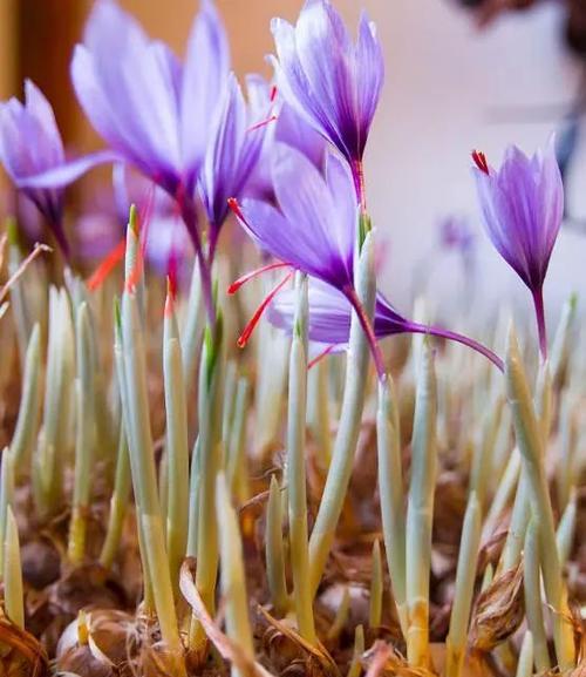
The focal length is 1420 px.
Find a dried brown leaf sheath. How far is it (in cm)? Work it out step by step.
Location: (498, 610)
Opposite edges: (478, 650), (522, 563)
Apparent size = √((522 − 478)² + (650 − 563)²) = 97 px
Actual size ≈ 2.9 cm
Depth = focal length × actual size ÷ apparent size = 1420 × 2.9 ÷ 97 = 42.5 cm
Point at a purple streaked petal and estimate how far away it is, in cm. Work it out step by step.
Location: (68, 170)
Opposite edges: (19, 185), (116, 154)
Apparent size = √((116 − 19)² + (185 − 154)²) = 102 px
Actual size ≈ 3.2 cm
Depth = focal length × actual size ÷ apparent size = 1420 × 3.2 ÷ 102 = 44.5 cm
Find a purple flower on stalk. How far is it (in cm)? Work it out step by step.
Location: (320, 252)
Opposite edges: (273, 163), (383, 370)
Apparent size = √((383 − 273)² + (370 − 163)²) = 234 px
Actual size ≈ 6.8 cm
Depth = focal length × actual size ÷ apparent size = 1420 × 6.8 ÷ 234 = 41.3 cm
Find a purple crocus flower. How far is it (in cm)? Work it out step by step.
Location: (341, 313)
Opposite edges: (271, 306), (501, 360)
Apparent size = √((501 − 271)² + (360 − 306)²) = 236 px
Actual size ≈ 7.2 cm
Depth = focal length × actual size ÷ apparent size = 1420 × 7.2 ÷ 236 = 43.3 cm
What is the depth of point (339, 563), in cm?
51.1
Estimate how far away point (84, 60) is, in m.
0.423
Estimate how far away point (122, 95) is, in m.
0.416
